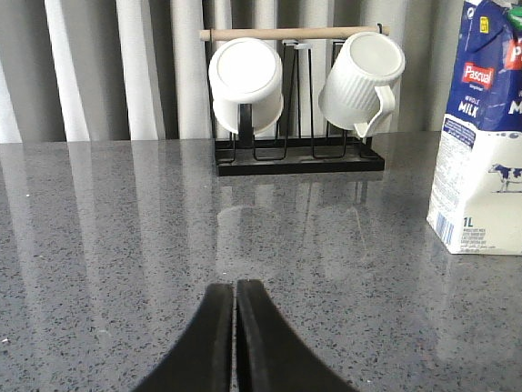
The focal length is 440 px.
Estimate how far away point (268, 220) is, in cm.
45.4
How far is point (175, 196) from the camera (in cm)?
52.1
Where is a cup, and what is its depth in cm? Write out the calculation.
Pixel: (356, 97)
Edges: (333, 67), (393, 96)
Size in the image = √((393 − 333)² + (96 − 67)²) = 67 px
Real size ≈ 8.2 cm
Distance = focal length × real size ÷ size in the image = 440 × 8.2 ÷ 67 = 53.9 cm
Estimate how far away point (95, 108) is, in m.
0.741
